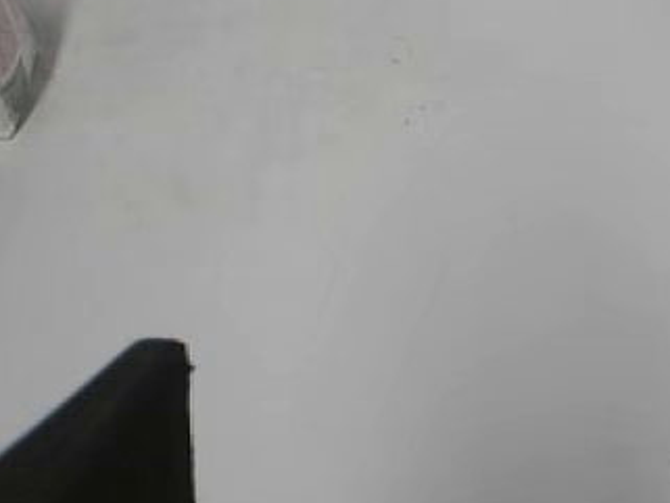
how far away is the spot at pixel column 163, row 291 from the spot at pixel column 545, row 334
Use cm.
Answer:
Roughly 15.0 centimeters
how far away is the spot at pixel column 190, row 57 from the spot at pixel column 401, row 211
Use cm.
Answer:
Roughly 13.5 centimeters
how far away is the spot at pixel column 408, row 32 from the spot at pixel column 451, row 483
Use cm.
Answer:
Roughly 22.2 centimeters
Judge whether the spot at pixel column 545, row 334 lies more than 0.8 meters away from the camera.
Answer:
No
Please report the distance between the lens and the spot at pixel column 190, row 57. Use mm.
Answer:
Roughly 485 millimeters
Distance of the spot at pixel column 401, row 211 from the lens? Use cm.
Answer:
Roughly 42.3 centimeters
